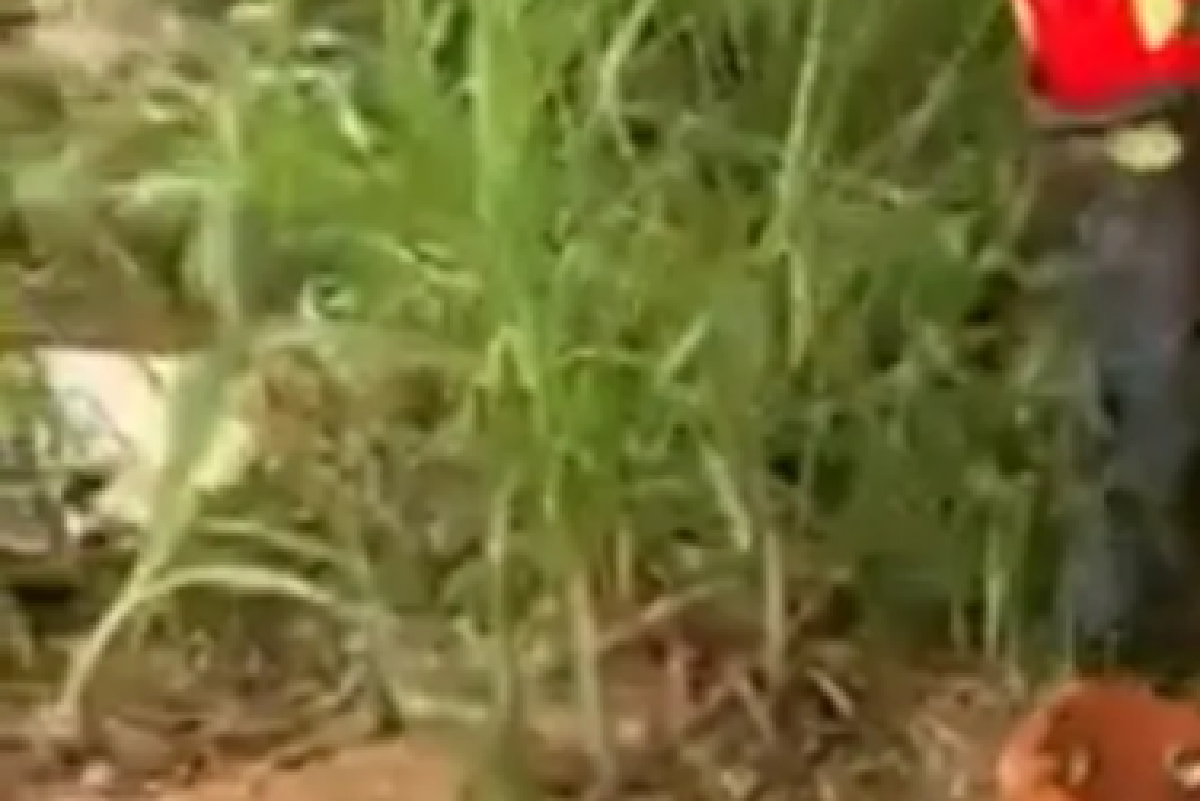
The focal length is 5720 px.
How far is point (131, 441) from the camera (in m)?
3.775
